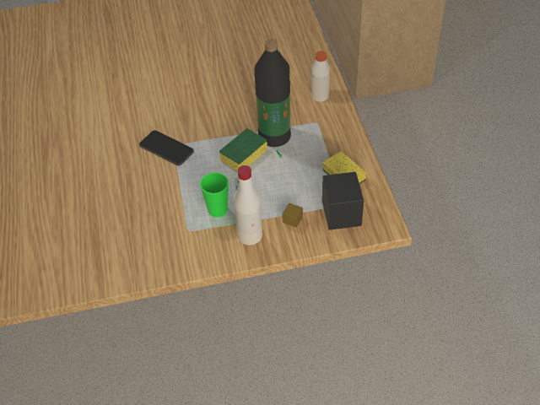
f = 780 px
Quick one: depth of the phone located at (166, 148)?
2.07 m
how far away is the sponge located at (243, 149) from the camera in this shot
2.01 m
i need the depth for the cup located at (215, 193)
1.83 m
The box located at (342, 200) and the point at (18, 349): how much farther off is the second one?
0.91 m
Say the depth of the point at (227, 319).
2.77 m
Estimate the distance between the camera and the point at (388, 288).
2.84 m
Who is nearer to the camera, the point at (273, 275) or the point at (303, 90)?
the point at (303, 90)
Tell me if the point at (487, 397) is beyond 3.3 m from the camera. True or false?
false
